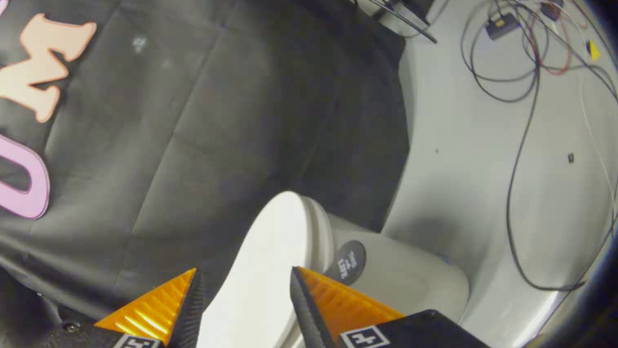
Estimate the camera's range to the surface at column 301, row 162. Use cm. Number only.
62.0
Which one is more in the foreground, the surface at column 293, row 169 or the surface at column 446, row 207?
surface at column 446, row 207
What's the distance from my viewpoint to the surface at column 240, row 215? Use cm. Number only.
59.4
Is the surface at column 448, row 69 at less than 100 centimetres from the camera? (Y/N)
Y
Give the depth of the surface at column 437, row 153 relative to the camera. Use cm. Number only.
59.0
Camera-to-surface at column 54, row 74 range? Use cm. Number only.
39.2
